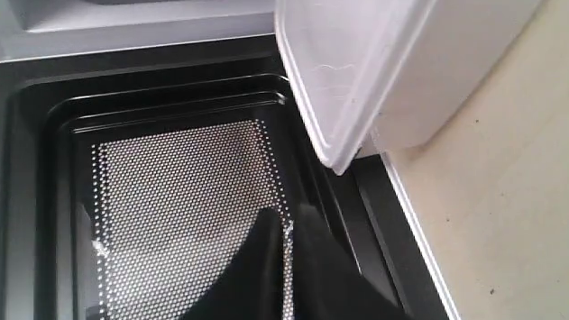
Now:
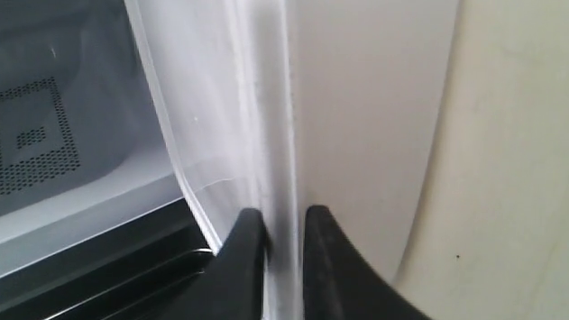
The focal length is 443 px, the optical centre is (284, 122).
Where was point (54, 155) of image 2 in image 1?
out of view
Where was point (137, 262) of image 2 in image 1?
[227, 70]
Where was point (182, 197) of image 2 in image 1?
[271, 33]
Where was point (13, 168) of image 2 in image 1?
out of view
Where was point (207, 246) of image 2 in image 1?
[280, 76]
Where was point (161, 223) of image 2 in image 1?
[249, 48]
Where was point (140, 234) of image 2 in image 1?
[232, 51]
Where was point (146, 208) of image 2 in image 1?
[239, 34]
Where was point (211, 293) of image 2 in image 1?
on the gripper
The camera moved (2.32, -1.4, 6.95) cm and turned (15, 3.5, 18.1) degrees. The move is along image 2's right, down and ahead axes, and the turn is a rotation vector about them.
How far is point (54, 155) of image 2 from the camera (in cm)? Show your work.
In image 1: out of view, so can't triangulate
Depth ≈ 33.7 cm
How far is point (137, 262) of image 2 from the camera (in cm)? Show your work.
In image 1: (227, 70)
Lens distortion: small
Without the rotation = (227, 70) rotated by (-15, -3.5, -18.1) degrees = (204, 210)
Parallax in x = 204 - 137 = 67 px
Pixels from centre = 204 - 284 = -80 px
Depth = (focal length · move right - pixels from centre · move ahead) / parallax = (443 · 2.32 - (-80) · 6.95) / 67 = (1027.76 - (-556)) / 67 = 1583.76 / 67 = 23.6 cm
